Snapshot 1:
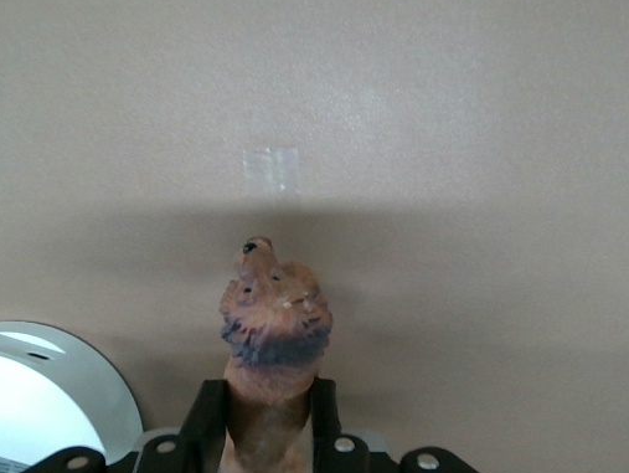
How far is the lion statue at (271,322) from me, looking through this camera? 13.1 cm
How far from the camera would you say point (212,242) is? 21.3 cm
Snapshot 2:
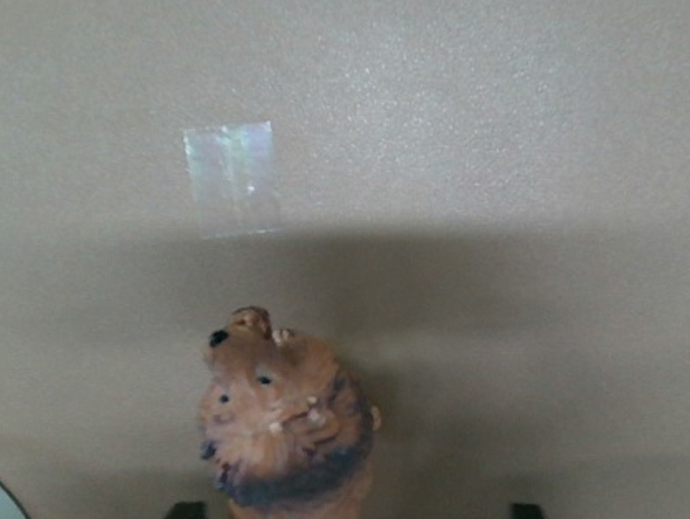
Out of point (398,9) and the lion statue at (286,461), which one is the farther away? point (398,9)
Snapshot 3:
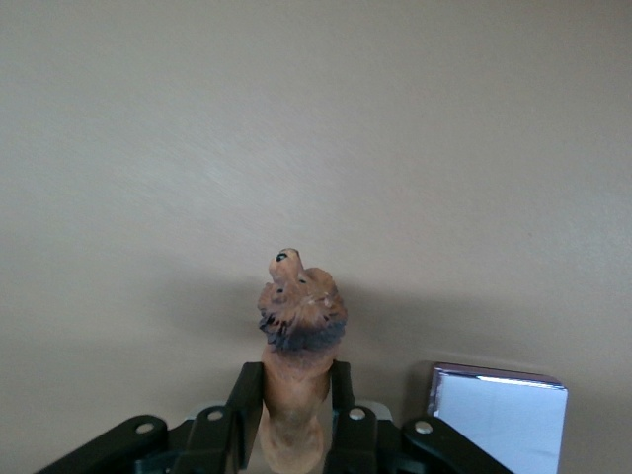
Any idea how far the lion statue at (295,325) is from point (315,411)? 4.7 cm
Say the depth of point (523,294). 22.6 cm
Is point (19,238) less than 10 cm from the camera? no
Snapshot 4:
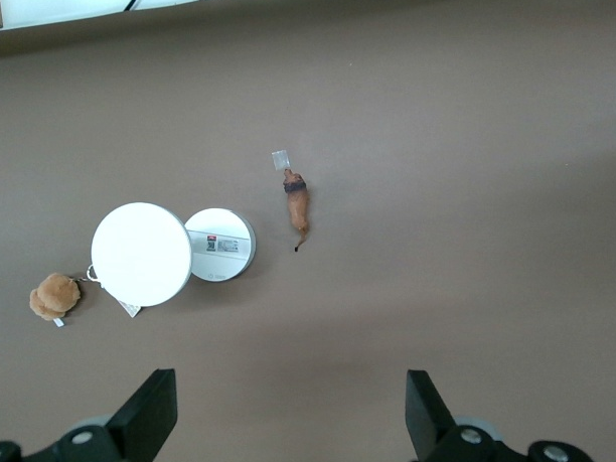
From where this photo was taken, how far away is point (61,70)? 67.0 cm
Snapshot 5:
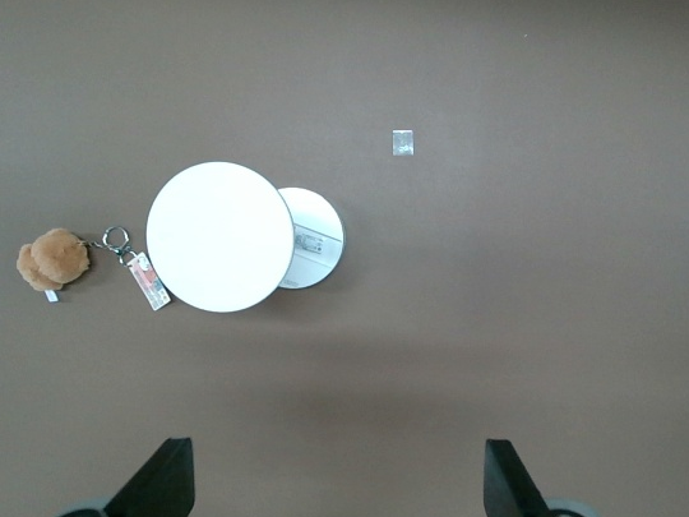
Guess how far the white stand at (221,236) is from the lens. 38.9 cm
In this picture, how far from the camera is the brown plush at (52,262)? 58.6 cm
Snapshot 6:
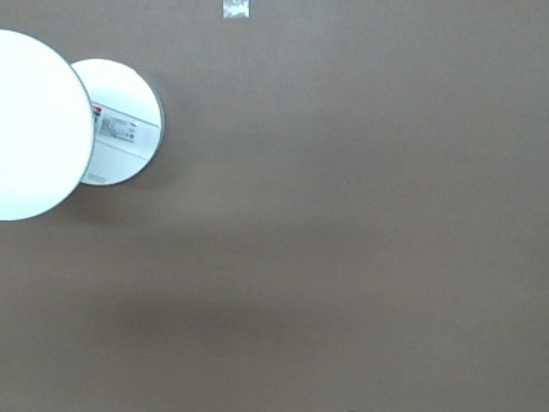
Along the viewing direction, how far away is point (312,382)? 63.4 cm
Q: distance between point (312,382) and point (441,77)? 34.0 cm
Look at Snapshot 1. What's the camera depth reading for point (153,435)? 16.2 cm
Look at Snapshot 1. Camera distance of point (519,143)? 21.0 cm
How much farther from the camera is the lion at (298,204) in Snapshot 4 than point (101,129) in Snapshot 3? 39.0 cm
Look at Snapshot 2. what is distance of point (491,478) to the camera 18.2 cm
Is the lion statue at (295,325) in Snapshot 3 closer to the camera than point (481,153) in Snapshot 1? yes
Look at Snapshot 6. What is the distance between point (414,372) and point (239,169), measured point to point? 28.9 cm
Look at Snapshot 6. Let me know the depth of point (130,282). 59.2 cm
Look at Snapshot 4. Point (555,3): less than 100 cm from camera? yes
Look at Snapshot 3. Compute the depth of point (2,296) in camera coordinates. 21.0 cm
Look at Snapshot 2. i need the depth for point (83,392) 18.7 cm
